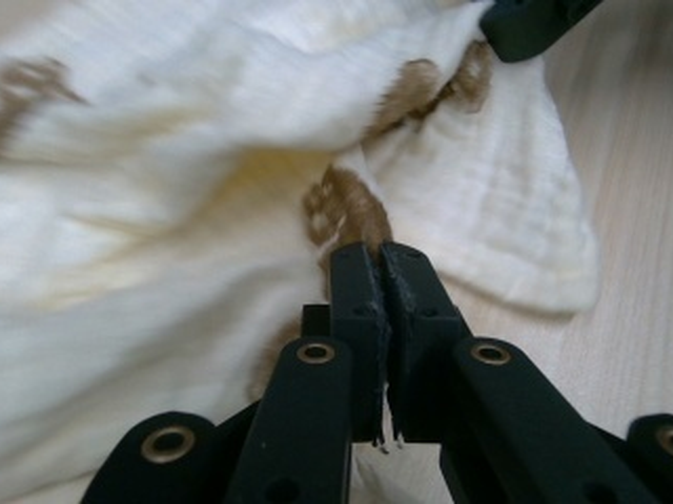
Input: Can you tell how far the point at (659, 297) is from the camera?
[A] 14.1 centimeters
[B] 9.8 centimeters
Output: A
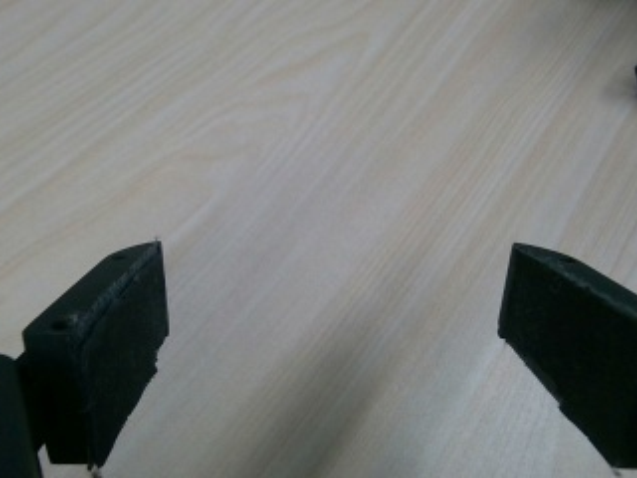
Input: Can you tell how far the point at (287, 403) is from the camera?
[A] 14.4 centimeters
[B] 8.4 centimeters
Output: A
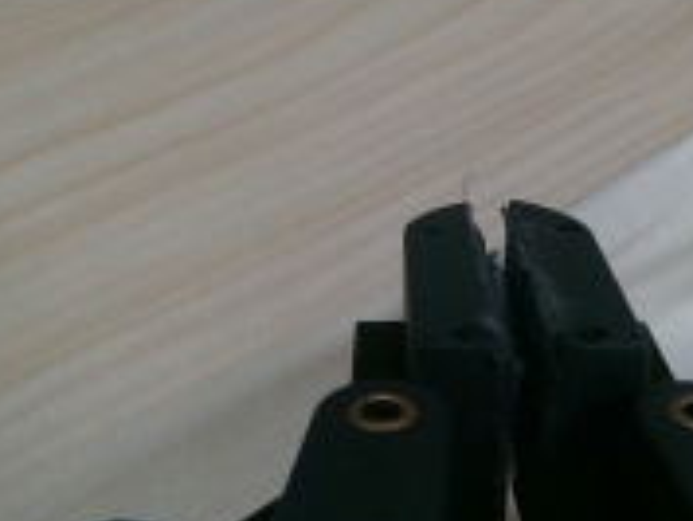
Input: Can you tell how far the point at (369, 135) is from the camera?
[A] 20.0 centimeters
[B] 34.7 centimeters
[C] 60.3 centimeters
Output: A
